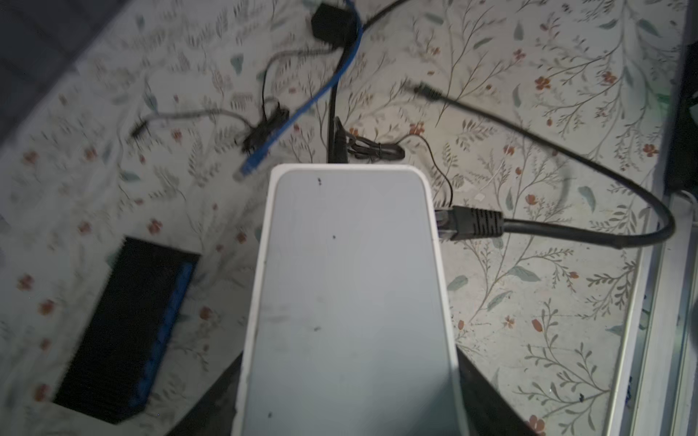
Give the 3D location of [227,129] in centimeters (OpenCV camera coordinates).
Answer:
(-14.9, -10.2, 29.9)

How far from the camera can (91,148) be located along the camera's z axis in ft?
0.986

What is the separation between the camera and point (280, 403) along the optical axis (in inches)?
2.91

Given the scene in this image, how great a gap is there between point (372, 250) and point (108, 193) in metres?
0.347

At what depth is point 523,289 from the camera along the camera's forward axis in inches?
9.43

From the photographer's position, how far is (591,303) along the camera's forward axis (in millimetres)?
234

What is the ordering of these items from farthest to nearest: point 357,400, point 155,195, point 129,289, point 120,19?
point 120,19 > point 155,195 > point 129,289 > point 357,400

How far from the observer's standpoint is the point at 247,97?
1.016 ft

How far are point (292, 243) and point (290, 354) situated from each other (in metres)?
0.036

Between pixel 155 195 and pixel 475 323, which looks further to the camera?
pixel 155 195

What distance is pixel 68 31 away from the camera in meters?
0.349

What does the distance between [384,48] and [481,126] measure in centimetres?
15.6

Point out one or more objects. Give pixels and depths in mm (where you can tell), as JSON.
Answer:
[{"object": "black plug", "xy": [473, 222]}, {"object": "blue cable", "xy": [302, 113]}, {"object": "switch", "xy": [351, 302], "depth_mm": 87}]

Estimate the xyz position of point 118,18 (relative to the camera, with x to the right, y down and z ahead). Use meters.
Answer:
(-0.333, -0.270, 0.352)

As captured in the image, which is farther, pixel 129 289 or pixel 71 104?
pixel 71 104

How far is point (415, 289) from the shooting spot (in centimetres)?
9.0

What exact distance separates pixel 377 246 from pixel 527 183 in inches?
9.95

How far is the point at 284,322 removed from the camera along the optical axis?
8.4 centimetres
